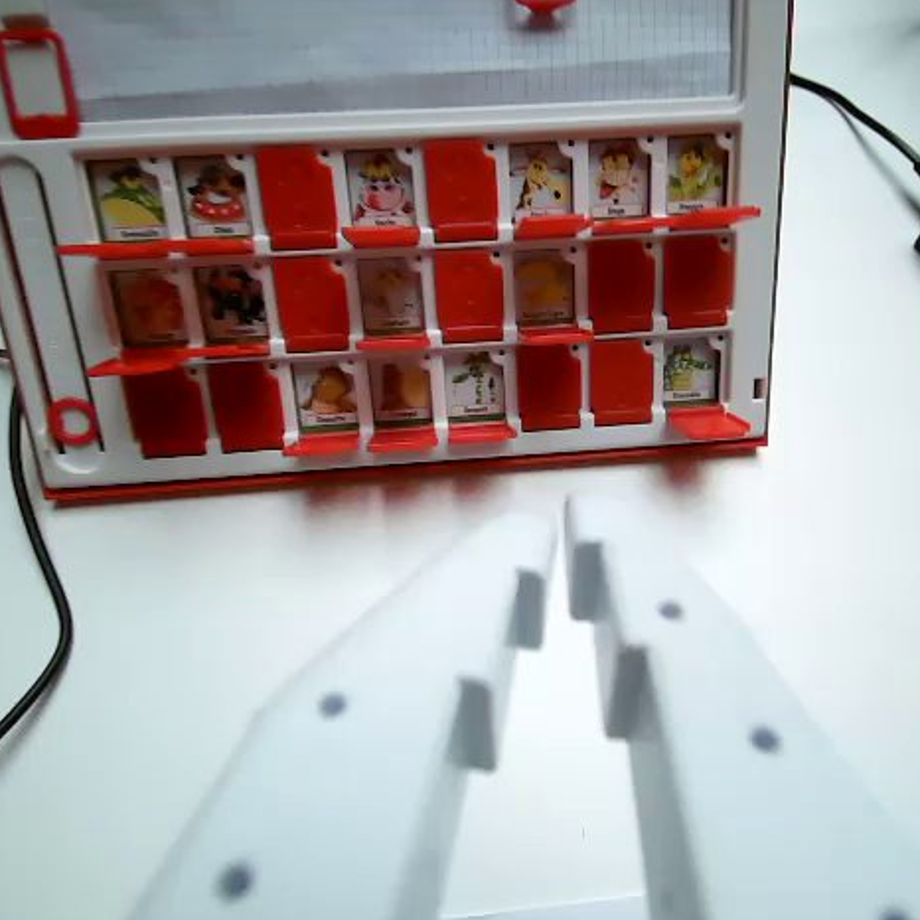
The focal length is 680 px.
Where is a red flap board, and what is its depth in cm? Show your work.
Position in the image: (310, 287)
Edges: (307, 256), (316, 351)
Size in pixels = √((316 - 307)² + (351 - 256)²) = 95 px
Actual size ≈ 3.7 cm
Distance = focal length · actual size / size in pixels = 680 · 3.7 / 95 = 26.5 cm
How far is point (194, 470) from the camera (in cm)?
28.8
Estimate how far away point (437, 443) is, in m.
0.281
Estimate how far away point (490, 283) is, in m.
0.277
